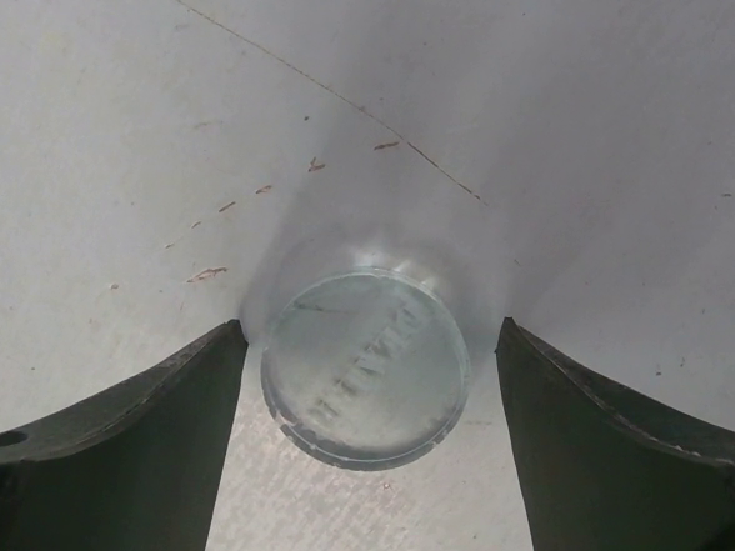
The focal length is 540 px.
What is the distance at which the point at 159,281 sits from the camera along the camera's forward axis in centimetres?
15.1

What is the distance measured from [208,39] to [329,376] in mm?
95

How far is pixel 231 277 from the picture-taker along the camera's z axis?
15.0 cm

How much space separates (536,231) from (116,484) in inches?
4.47

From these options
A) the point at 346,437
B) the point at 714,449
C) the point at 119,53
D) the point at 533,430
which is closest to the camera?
the point at 714,449

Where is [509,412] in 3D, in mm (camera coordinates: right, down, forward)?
(36, 35, 136)

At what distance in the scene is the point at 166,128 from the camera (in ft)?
0.465

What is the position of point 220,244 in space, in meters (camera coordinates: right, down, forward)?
(-0.040, -0.009, 0.148)

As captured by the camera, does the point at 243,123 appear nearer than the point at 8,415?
Yes

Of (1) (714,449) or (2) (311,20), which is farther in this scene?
(2) (311,20)

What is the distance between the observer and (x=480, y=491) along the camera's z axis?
16.2 centimetres

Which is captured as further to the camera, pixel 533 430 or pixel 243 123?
pixel 243 123

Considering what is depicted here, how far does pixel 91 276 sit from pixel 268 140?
0.207 feet

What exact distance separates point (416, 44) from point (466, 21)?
0.53 inches

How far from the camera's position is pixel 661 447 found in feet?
0.225

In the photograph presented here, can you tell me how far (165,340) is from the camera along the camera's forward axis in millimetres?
155

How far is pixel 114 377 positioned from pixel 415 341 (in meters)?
0.088

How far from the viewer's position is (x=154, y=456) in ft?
0.295

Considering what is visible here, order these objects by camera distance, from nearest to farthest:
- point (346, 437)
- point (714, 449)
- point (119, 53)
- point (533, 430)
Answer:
point (714, 449) < point (533, 430) < point (119, 53) < point (346, 437)

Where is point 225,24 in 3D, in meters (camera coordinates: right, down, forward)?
(-0.036, -0.063, 0.136)

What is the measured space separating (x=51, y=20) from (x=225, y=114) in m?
0.049

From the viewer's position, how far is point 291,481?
163 millimetres

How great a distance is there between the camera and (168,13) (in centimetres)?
13.6
